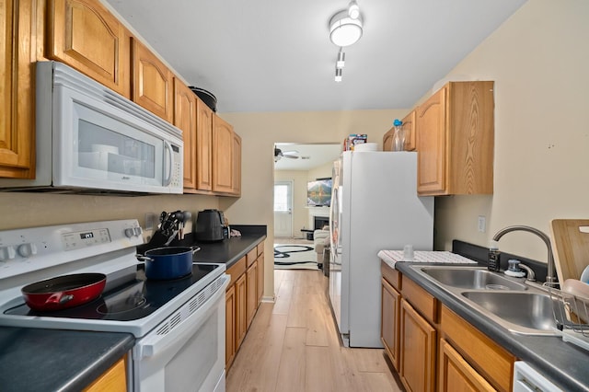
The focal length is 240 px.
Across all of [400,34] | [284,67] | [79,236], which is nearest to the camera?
[79,236]

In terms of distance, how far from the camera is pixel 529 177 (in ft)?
4.33

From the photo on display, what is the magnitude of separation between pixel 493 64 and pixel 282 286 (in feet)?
10.7

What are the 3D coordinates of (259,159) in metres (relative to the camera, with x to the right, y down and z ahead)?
(-0.45, -0.46, 3.01)

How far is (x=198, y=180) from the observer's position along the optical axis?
1889mm

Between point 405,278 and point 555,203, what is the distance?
857mm

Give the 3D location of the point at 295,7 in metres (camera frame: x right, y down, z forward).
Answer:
(0.01, -1.10, 1.38)

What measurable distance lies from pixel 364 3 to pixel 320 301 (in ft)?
9.56

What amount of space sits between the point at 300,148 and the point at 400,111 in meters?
2.43

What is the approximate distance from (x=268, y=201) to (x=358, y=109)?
5.18ft

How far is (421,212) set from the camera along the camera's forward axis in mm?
2037

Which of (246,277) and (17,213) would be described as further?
(246,277)

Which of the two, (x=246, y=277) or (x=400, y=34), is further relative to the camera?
(x=246, y=277)

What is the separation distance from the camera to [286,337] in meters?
2.21

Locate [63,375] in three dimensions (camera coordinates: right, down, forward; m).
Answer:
(-0.52, 0.40, 0.53)

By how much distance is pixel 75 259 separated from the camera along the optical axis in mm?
1073

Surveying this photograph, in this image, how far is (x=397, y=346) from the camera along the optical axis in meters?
1.64

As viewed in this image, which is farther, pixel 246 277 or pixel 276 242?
pixel 276 242

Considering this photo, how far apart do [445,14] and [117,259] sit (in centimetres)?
240

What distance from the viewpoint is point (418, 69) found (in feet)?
6.68

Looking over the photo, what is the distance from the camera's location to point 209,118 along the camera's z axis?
211 cm

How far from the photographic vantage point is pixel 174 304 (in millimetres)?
917

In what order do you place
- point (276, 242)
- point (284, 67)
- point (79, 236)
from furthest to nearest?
point (276, 242)
point (284, 67)
point (79, 236)
